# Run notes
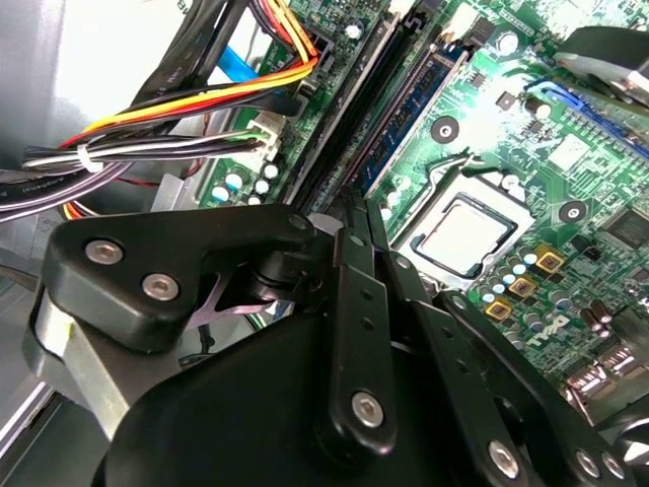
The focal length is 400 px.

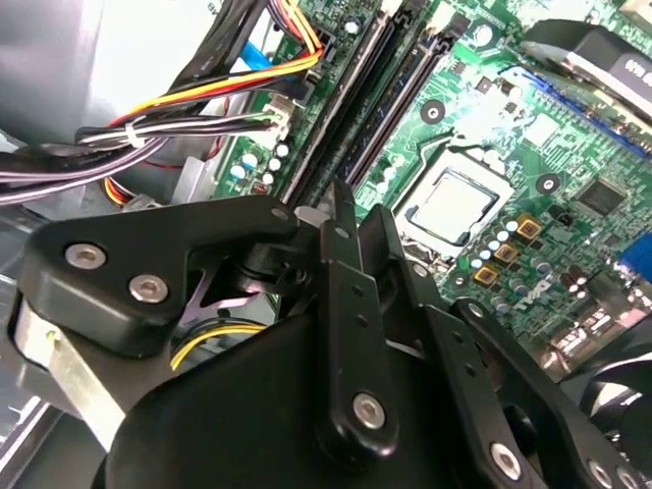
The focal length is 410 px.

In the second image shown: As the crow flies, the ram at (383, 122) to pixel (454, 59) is 43 mm.
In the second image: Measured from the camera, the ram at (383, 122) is 194 mm away.
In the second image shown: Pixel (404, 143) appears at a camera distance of 208 mm.
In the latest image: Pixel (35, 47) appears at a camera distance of 214 mm.
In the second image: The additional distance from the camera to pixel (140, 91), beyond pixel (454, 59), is 35 mm.
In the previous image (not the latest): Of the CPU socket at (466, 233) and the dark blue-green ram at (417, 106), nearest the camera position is the dark blue-green ram.
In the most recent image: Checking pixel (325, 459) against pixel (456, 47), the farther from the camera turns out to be pixel (456, 47).
